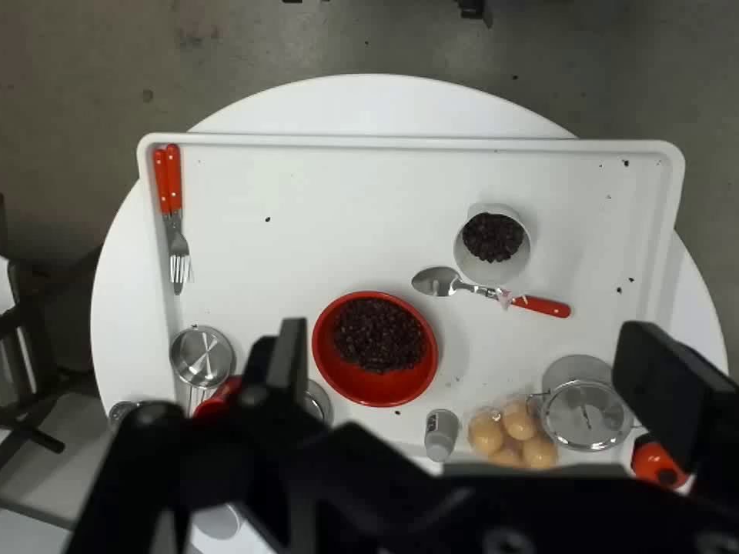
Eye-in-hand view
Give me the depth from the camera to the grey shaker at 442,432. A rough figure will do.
~0.78 metres

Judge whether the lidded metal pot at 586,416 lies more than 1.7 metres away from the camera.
no

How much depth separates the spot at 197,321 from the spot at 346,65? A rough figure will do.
~0.62 metres

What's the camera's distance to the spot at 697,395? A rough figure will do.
~0.13 metres

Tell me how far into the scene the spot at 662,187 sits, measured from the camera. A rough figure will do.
~0.63 metres

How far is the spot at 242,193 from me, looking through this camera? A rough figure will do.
~0.76 metres

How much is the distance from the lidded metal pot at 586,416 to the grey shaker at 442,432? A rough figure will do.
~0.19 metres

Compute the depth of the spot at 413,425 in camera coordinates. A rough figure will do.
~0.83 metres

